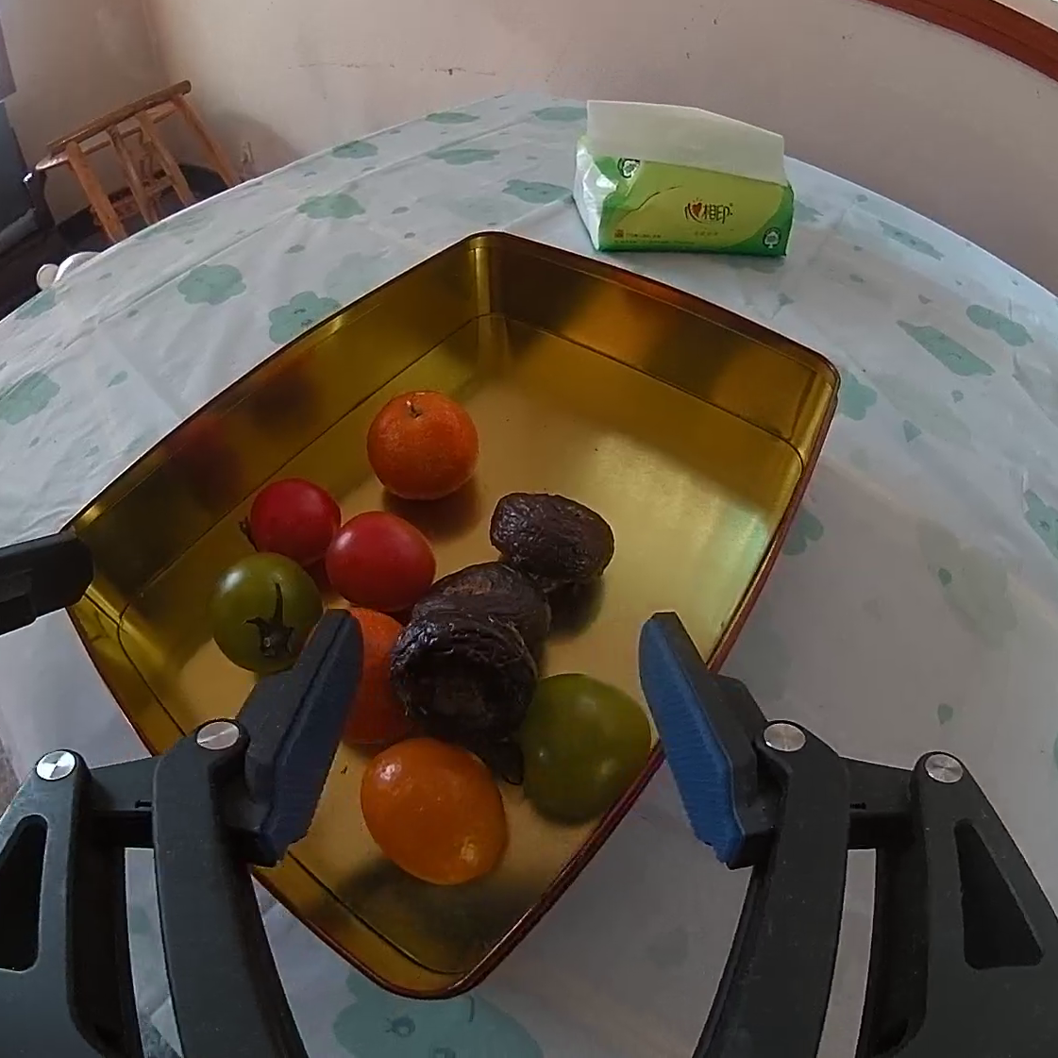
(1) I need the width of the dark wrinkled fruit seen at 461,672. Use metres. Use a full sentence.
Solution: A grasp on the dark wrinkled fruit seen at 461,672 requires a jaw opening of about 0.033 m.
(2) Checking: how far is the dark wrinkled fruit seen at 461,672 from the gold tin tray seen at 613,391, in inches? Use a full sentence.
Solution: The distance separating the dark wrinkled fruit seen at 461,672 and the gold tin tray seen at 613,391 is roughly 6.4 in.
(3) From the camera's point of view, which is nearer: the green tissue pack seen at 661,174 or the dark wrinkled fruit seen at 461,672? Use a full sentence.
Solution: Looking at the green tissue pack seen at 661,174 and the dark wrinkled fruit seen at 461,672, the camera sits closer to the dark wrinkled fruit.
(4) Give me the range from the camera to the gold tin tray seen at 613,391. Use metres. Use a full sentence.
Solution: Along the camera's viewing axis, the gold tin tray seen at 613,391 is 0.252 m out.
